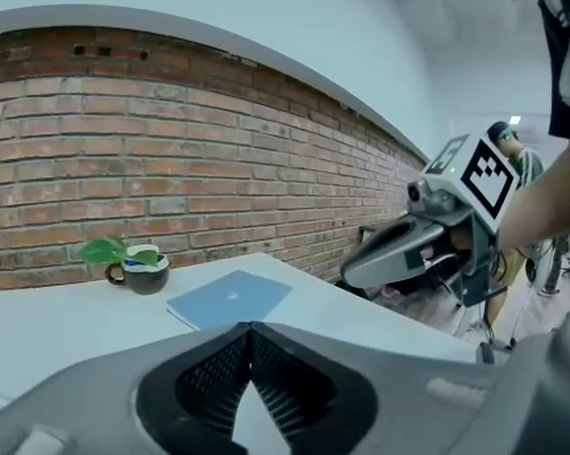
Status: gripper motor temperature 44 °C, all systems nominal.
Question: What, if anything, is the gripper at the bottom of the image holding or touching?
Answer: Nothing visible

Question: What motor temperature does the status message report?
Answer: 44 °C

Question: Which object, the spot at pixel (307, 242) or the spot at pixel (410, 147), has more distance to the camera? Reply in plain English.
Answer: The spot at pixel (410, 147) is farther.

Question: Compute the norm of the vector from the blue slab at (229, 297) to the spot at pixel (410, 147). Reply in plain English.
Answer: Around 209.6 centimetres.

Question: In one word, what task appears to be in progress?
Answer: Manipulation

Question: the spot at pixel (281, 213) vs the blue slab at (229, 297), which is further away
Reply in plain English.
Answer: The spot at pixel (281, 213) is the more distant one.

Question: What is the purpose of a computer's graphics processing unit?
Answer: It performs many calculations in parallel, chiefly to render images.

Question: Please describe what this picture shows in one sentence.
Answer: A gripper's view of a white table beside a brick wall shows a flat blue object and a dark cup with green leaves, while a second hand-held gripper bearing a black-and-white marker is at the right and a person in a cap stands in the background.

